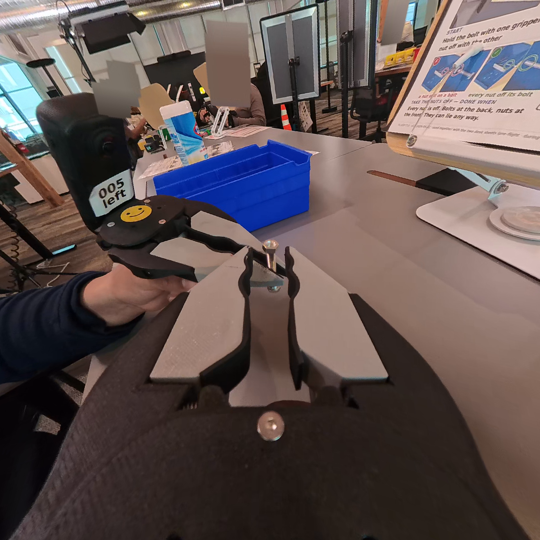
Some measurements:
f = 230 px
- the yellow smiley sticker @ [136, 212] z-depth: 199 millimeters.
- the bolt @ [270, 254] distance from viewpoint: 158 millimeters.
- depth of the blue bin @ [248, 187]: 368 millimeters.
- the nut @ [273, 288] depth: 176 millimeters.
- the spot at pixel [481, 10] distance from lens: 228 millimeters.
